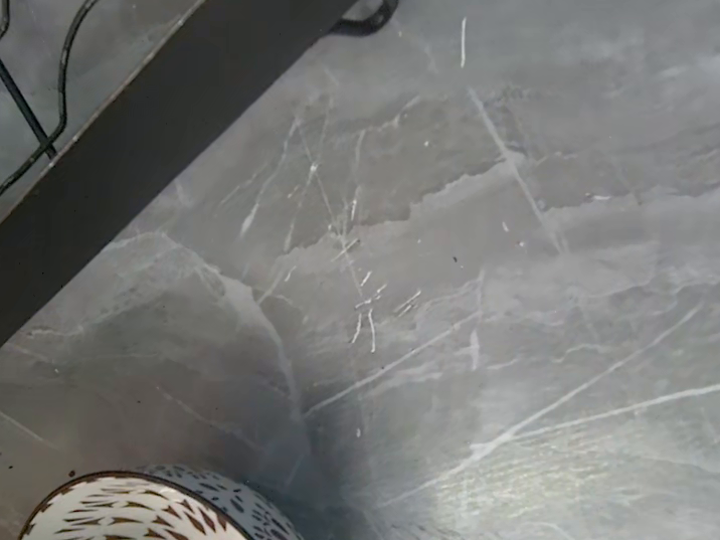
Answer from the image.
farthest of point (72, 453) and point (294, 296)	point (72, 453)
depth at point (607, 66) (cm)	19.1
farther from lens, point (95, 428) or point (684, 206)	point (95, 428)
